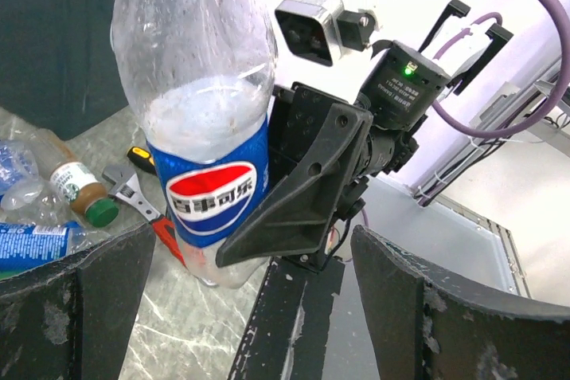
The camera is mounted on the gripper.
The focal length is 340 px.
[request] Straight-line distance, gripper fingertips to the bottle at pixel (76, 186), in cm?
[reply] 39.6
